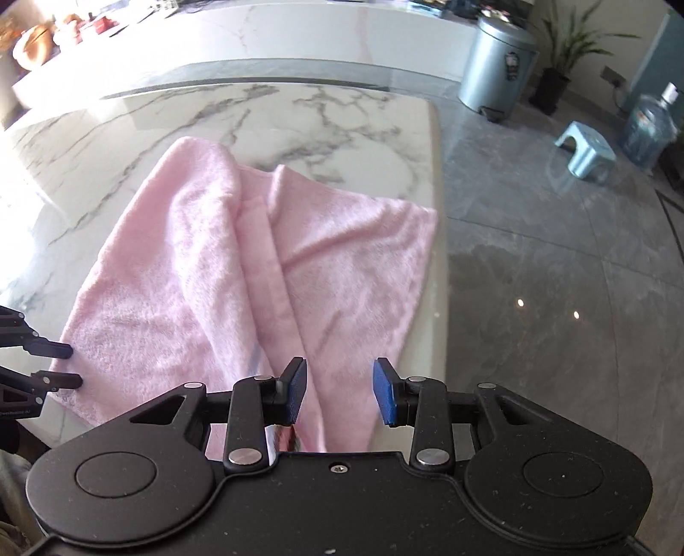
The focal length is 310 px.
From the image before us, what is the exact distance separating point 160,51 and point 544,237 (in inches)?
72.82

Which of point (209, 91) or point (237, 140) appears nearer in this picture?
point (237, 140)

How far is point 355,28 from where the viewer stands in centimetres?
98.8

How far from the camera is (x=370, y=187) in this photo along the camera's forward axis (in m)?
0.335

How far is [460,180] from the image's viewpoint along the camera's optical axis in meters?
0.884

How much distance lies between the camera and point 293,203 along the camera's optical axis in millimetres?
320

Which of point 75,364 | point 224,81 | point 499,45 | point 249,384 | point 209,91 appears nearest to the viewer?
point 249,384

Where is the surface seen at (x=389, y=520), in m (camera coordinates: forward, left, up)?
(0.042, -0.008, -0.037)

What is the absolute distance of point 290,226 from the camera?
309mm

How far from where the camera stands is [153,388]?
0.238m

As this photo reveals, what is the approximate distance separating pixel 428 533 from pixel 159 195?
36.3 cm

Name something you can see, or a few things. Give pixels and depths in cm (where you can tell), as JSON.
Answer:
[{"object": "plant", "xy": [564, 56]}, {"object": "towel", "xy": [240, 278]}, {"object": "metal bin", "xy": [498, 64], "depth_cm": 81.9}, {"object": "small blue stool", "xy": [586, 150], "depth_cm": 85.1}, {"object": "water bottle", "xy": [650, 128]}]

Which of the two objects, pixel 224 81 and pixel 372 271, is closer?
pixel 372 271

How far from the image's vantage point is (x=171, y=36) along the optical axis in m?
1.017

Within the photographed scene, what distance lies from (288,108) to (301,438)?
1.327 feet

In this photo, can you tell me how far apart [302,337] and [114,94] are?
1761mm

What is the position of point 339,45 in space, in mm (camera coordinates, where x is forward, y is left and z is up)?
(1078, -3, 1031)

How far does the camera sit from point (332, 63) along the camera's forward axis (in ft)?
3.742
